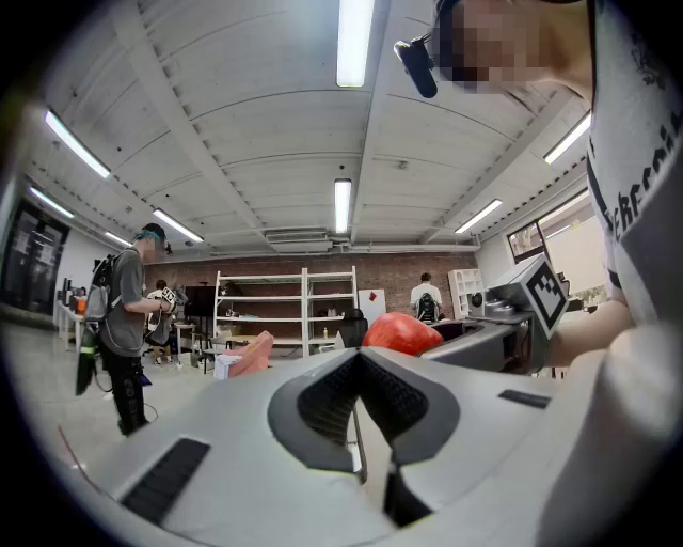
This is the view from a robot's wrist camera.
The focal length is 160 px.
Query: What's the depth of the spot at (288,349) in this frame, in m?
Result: 2.980 meters
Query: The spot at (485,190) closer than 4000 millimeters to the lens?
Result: Yep
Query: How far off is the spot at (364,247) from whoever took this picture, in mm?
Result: 3447 millimeters
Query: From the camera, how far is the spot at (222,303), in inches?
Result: 114.9 inches
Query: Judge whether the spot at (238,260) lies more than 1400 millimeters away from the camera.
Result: Yep
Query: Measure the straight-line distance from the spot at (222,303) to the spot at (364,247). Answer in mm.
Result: 3363 millimeters
